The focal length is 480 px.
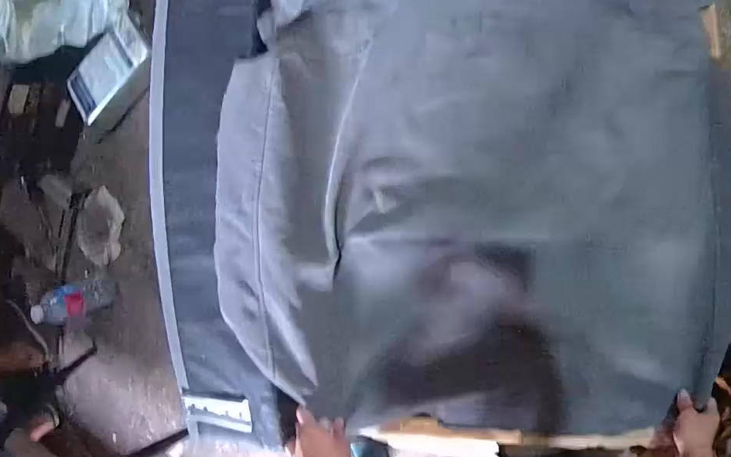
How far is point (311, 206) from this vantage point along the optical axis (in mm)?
600

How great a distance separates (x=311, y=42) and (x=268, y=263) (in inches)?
11.36

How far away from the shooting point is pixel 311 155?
1.973ft

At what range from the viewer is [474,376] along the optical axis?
598 mm

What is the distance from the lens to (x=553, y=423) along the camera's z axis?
58.2cm

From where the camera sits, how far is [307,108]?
1.980 feet

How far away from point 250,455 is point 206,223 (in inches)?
29.56

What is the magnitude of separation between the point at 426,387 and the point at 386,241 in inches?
8.12

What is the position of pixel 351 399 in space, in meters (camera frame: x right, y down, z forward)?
(-0.025, 0.239, 0.643)

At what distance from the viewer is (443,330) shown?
59.7 centimetres

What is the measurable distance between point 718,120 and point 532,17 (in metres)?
0.277

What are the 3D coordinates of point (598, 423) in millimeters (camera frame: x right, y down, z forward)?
(315, 272, 561)

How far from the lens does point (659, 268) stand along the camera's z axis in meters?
0.510

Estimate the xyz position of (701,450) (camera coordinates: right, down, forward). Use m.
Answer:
(0.378, 0.257, 0.401)

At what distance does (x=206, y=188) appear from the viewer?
579 millimetres

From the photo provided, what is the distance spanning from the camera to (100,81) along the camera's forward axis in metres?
0.951
